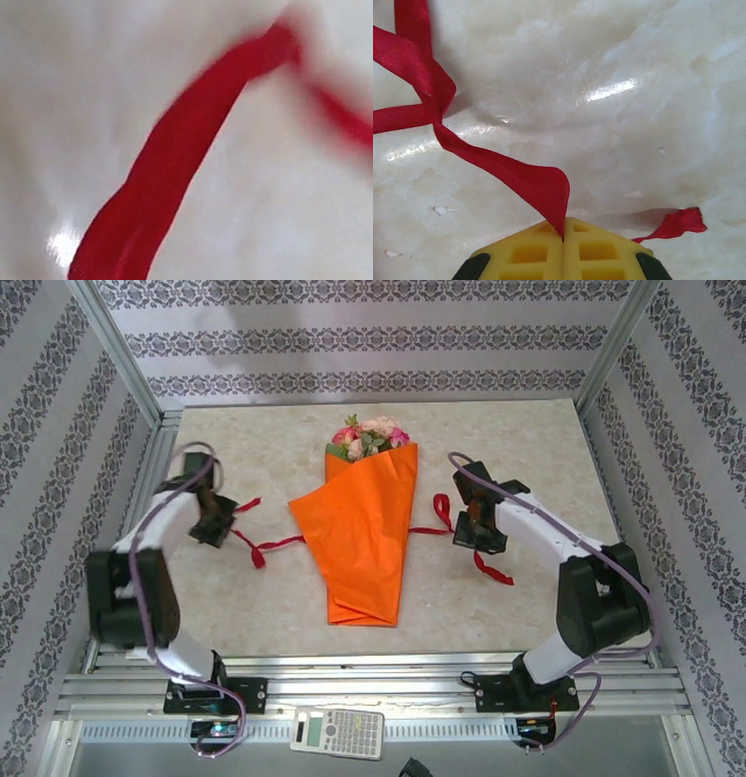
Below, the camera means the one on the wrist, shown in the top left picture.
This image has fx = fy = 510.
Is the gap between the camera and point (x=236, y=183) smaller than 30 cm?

yes

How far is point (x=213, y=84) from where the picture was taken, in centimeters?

15.6

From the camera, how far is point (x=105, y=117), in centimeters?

14.5

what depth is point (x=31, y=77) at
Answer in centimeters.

13.4

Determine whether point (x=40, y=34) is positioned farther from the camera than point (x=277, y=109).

no

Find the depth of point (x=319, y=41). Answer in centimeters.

16.7

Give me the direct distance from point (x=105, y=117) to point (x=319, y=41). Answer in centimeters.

7.1

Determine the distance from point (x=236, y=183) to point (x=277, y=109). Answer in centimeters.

2.7

